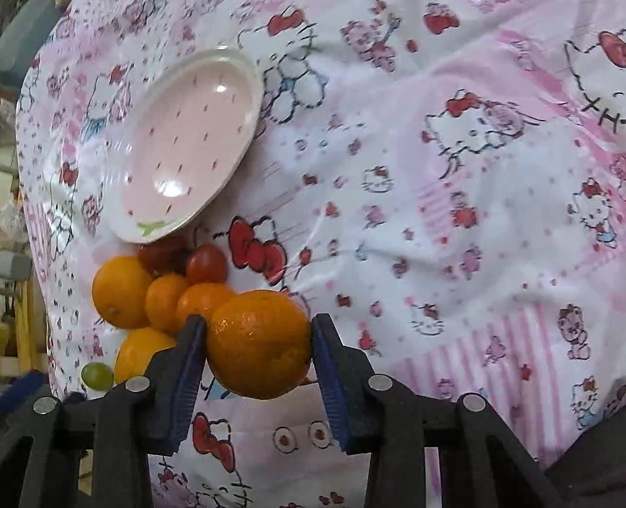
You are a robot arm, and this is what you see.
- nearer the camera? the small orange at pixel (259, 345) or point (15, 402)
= small orange at pixel (259, 345)
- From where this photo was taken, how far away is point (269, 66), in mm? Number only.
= 236
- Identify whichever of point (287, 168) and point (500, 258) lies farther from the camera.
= point (287, 168)
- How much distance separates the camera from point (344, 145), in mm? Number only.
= 196
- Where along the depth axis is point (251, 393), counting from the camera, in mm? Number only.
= 113
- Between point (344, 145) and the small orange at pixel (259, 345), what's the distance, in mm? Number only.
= 139
